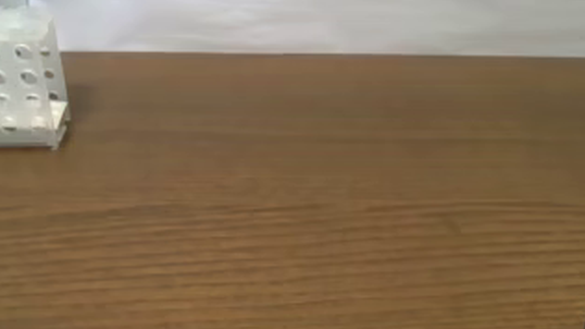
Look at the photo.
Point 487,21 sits 62.4 centimeters from the camera.
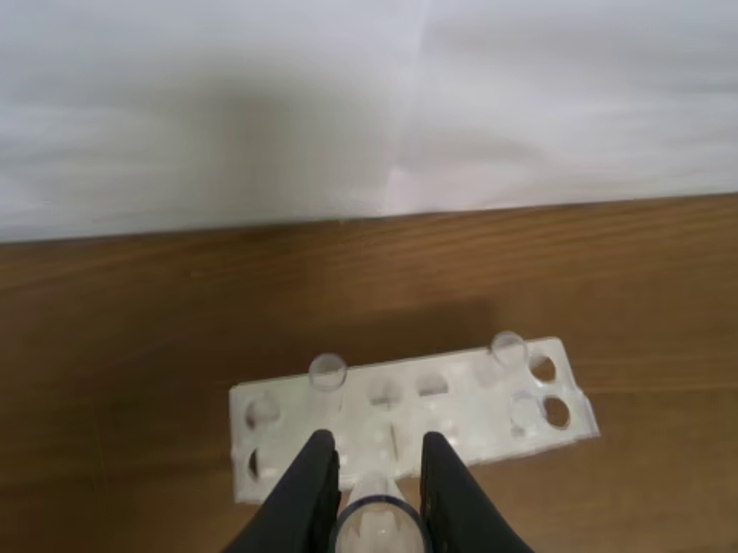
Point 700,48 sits 29.3 centimeters from the camera.
